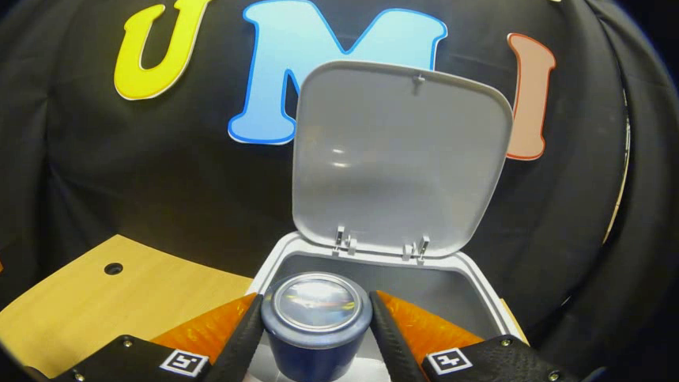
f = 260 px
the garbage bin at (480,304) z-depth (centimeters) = 17.1
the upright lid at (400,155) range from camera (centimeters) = 20.1
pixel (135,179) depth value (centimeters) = 43.6
